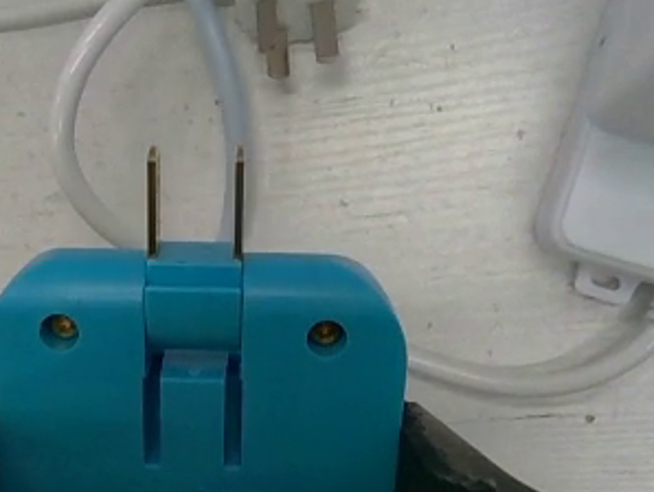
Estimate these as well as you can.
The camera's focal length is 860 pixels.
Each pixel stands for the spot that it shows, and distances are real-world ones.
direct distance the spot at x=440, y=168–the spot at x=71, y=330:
15.2 centimeters.
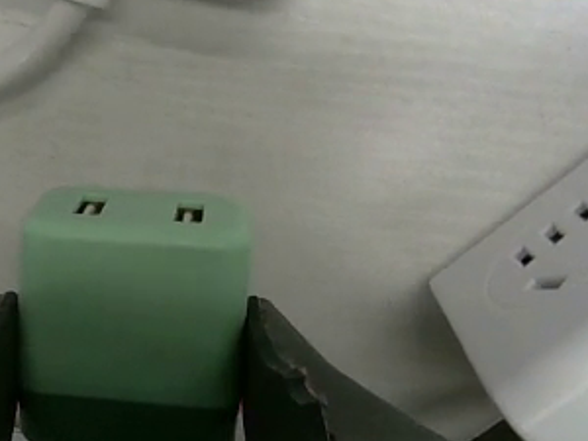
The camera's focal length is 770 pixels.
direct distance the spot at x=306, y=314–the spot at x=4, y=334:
7.2 centimeters.
